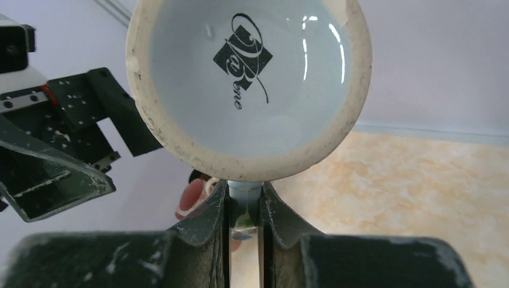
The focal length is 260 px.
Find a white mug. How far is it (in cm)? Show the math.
Location: (249, 69)
Endpoints: (131, 91), (367, 91)
Size in the image = 367 - 131 = 236 px
Actual size ≈ 8.5 cm
Depth = focal length × actual size / size in the image = 260 × 8.5 / 236 = 9.4 cm
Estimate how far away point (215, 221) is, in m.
0.083
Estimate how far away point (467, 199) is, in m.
0.347
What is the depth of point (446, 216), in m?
0.354
